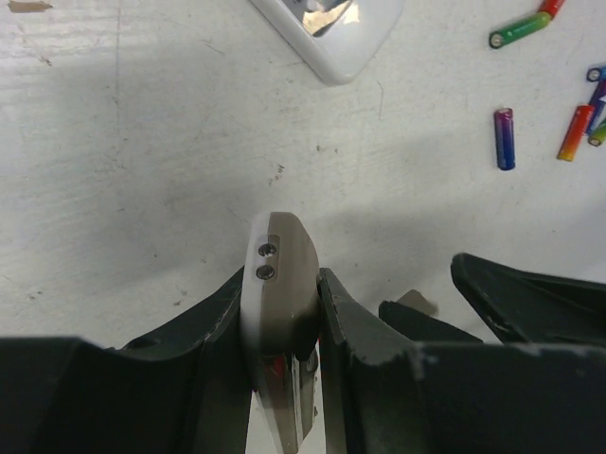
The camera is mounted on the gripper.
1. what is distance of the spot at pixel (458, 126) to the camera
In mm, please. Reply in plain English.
The spot at pixel (458, 126) sits about 237 mm away.
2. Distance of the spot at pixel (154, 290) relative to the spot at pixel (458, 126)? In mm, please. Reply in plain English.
The distance is about 205 mm.
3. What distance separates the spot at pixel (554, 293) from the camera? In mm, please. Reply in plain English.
Around 142 mm.
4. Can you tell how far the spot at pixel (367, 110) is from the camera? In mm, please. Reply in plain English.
About 201 mm from the camera.
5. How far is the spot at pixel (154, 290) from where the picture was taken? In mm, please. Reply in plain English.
179 mm, roughly.
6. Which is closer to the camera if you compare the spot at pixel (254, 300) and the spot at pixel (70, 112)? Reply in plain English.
That would be the spot at pixel (254, 300).
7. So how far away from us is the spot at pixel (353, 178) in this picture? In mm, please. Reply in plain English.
Maybe 211 mm.
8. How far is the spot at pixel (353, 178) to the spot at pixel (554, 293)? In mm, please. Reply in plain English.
Around 111 mm, point to point.
